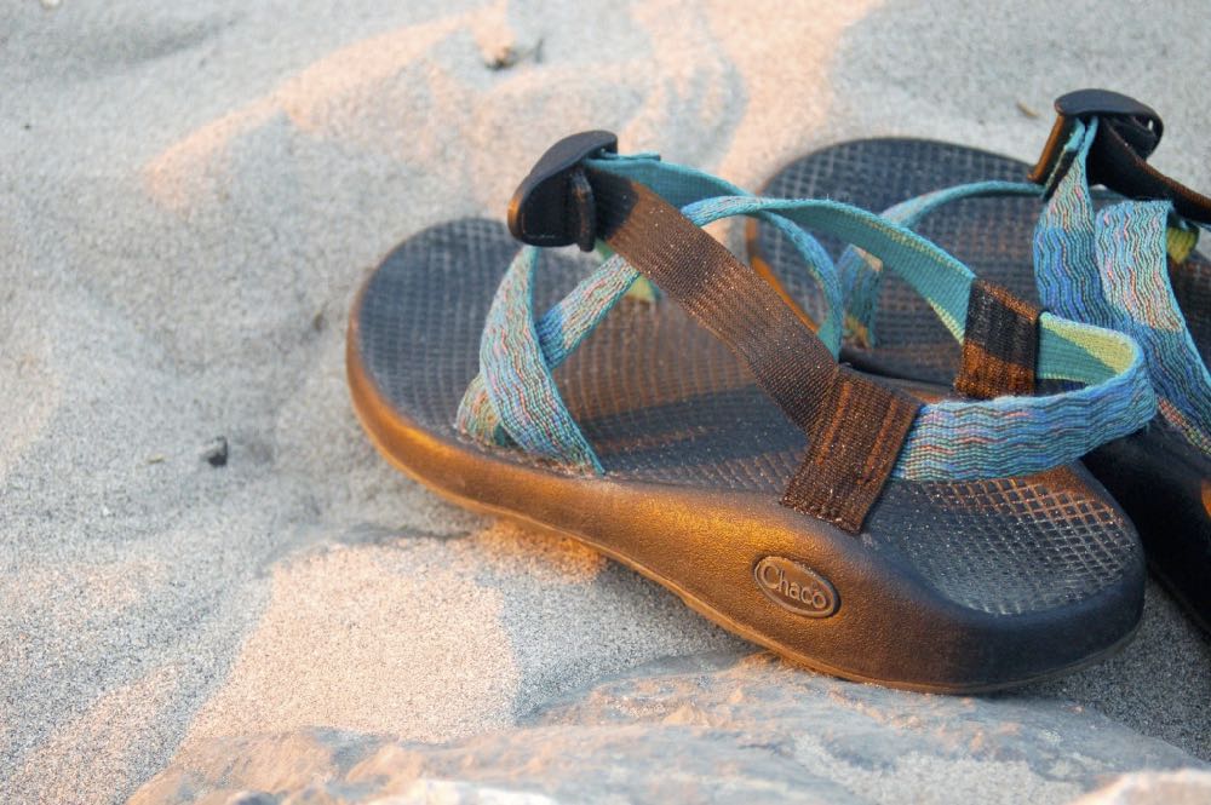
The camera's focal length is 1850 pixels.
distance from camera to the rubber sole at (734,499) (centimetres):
52
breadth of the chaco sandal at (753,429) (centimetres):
12
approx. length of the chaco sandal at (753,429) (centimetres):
24
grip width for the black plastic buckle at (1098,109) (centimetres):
3
